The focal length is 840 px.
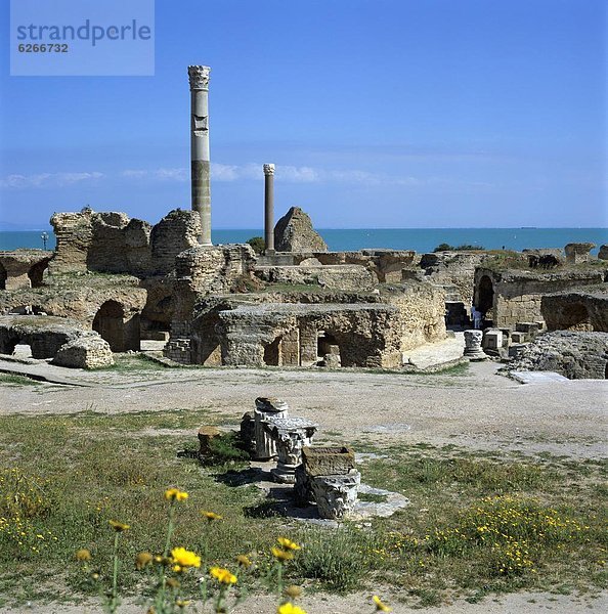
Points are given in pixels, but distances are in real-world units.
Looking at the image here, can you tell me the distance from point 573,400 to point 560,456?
4064 millimetres

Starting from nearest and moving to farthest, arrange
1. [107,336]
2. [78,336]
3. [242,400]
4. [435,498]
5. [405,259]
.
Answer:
[435,498] < [242,400] < [78,336] < [107,336] < [405,259]

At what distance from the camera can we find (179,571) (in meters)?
4.37

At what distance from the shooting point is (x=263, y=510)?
30.7 feet

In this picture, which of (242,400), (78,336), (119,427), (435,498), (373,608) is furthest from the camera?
(78,336)

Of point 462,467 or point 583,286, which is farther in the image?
point 583,286

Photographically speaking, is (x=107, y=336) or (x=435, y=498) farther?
(x=107, y=336)

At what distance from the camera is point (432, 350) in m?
28.0

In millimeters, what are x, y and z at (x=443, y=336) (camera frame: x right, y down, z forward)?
(5116, 1068, 30750)

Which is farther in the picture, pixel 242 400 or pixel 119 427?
pixel 242 400

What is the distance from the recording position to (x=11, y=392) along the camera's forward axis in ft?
56.0

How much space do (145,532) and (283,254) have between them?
3433 cm

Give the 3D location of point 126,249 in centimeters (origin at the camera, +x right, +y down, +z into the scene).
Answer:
(-740, -241, 3500)

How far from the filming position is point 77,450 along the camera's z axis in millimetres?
11867

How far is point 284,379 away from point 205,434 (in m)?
6.67

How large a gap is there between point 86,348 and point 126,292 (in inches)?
453

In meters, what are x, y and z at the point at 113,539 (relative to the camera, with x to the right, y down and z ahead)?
(-1.87, 2.28, 8.21)

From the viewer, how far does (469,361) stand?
2181 centimetres

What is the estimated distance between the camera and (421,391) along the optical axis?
55.3 ft

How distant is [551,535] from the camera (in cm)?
823

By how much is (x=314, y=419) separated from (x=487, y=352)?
11454 millimetres

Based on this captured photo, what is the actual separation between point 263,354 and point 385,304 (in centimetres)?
418

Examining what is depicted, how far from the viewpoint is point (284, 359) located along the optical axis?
22328mm
